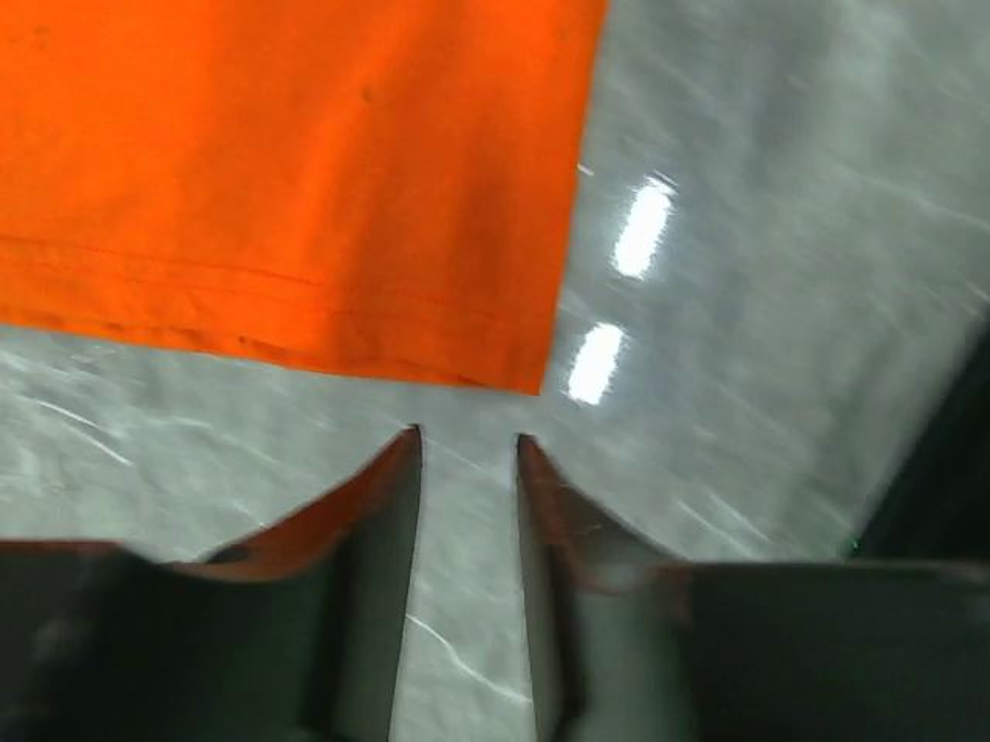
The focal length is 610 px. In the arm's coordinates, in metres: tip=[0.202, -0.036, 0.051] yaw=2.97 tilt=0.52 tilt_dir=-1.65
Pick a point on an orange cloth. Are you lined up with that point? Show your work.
Orange cloth: at (303, 184)
Where the gripper would land: (483, 380)
Offset right in the image ≈ -0.051 m
Offset up in the image ≈ 0.059 m
Image right, in the arm's axes = (cos(yaw), sin(yaw)) = (cos(2.97), sin(2.97)) = (-0.985, 0.171)
Image up, in the arm's axes = (-sin(yaw), cos(yaw)) = (-0.171, -0.985)
Move = offset right · image right + offset up · image up = -0.051 · (-0.985, 0.171) + 0.059 · (-0.171, -0.985) = (0.040, -0.067) m
Target = tip + move = (0.202, -0.036) + (0.040, -0.067) = (0.242, -0.103) m
Length of the move = √(0.040² + (-0.067)²) = 0.078 m
Lined up (within 0.02 m)? 0.078 ≥ 0.02, so no
